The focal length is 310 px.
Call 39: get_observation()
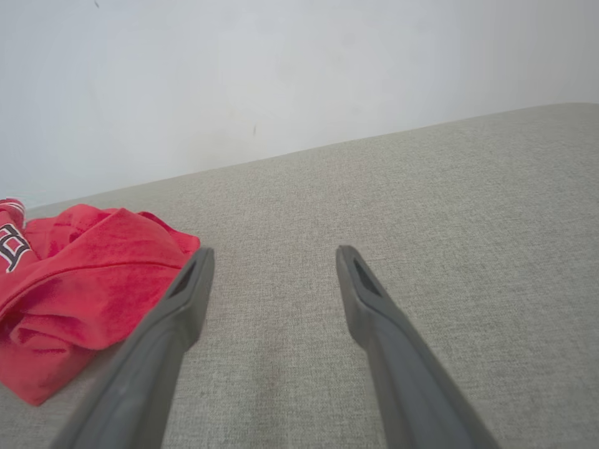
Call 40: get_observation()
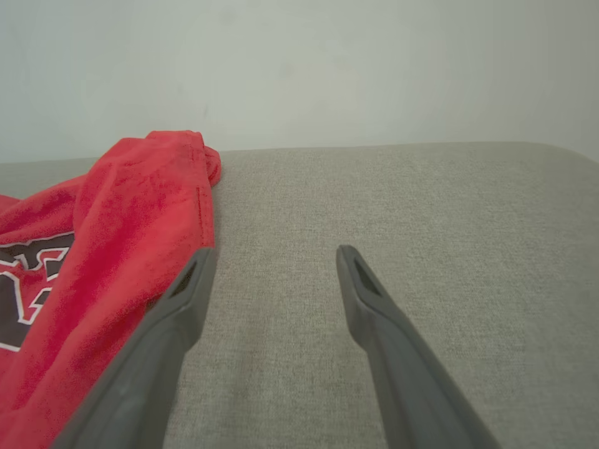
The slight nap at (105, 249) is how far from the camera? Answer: 17 centimetres
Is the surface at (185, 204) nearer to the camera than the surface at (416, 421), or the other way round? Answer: The surface at (416, 421)
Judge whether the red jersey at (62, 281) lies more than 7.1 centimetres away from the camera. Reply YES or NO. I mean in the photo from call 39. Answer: YES
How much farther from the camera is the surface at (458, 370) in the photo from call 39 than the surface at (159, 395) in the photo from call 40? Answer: 7 centimetres
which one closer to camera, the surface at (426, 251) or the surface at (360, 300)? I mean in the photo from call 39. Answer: The surface at (360, 300)
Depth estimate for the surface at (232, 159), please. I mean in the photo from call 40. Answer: 35 centimetres
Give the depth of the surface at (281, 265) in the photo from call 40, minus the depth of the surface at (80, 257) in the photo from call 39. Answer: 5 centimetres
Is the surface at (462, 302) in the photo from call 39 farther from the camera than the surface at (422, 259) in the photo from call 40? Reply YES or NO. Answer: NO
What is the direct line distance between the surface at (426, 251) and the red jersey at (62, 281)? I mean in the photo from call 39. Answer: 21 centimetres
